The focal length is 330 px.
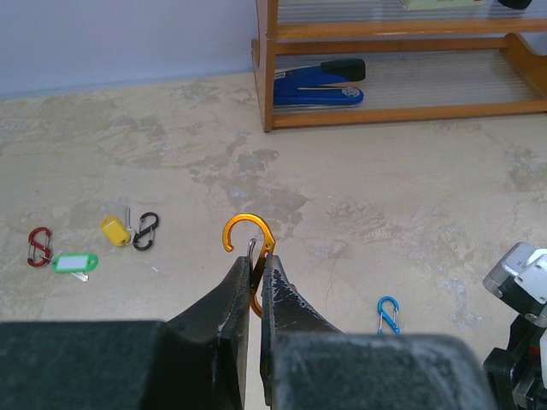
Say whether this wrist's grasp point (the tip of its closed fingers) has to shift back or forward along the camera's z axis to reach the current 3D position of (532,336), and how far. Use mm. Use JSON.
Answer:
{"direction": "forward", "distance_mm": 69}

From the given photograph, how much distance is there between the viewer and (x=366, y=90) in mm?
554

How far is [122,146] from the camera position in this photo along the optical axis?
18.47 inches

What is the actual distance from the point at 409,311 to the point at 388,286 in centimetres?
3.4

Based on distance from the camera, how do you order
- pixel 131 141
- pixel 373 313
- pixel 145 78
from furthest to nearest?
pixel 145 78
pixel 131 141
pixel 373 313

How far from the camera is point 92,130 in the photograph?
48.2cm

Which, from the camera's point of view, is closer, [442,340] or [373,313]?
[442,340]

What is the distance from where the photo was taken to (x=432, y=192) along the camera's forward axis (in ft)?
1.498

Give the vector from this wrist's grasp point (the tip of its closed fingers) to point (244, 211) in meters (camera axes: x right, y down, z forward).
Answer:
(-0.035, -0.020, 0.277)

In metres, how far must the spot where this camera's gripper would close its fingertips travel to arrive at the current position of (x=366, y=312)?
0.260

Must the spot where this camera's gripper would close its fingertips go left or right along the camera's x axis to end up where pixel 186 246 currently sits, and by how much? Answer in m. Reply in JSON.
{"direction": "left", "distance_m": 0.100}

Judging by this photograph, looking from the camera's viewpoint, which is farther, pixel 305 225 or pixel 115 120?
pixel 115 120

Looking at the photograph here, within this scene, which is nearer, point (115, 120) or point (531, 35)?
point (115, 120)

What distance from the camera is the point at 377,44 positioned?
1.951 ft

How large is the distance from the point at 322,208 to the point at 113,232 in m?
0.259

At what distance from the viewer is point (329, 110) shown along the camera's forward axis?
517mm

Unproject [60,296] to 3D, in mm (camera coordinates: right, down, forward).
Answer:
(-237, 97, 357)

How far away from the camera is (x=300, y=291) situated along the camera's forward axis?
37.6 cm

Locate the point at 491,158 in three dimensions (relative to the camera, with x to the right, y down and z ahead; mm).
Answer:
(320, -74, 494)

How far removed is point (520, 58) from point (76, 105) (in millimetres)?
762

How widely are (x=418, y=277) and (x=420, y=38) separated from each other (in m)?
0.452

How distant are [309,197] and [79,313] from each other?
0.298 metres

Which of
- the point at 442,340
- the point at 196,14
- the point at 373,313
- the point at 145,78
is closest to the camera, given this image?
the point at 442,340

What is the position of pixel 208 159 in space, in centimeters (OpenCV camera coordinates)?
(-9.7, -6.8, 46.5)

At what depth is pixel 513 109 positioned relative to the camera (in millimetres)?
531

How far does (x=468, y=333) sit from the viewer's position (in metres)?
0.361

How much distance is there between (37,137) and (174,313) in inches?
13.27
